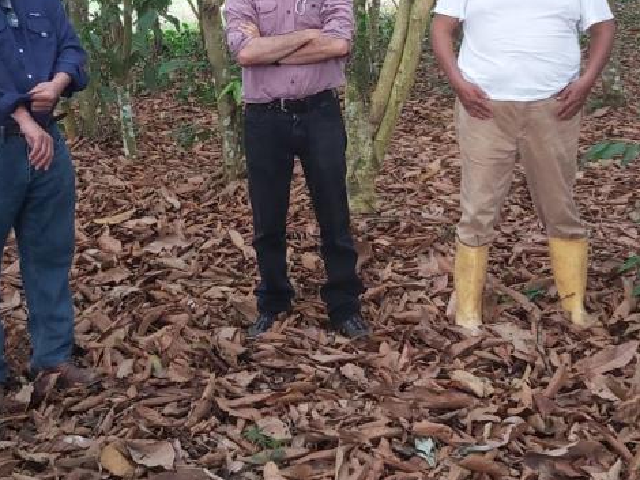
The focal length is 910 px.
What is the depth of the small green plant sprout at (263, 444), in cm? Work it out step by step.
Opposite edges: (246, 439), (289, 440)
Actual span ≈ 14.7 cm
Span in the image = √((289 − 246)² + (440 − 439)²) = 43 px
Distance = focal length × actual span / span in the image = 910 × 14.7 / 43 = 311.1 cm
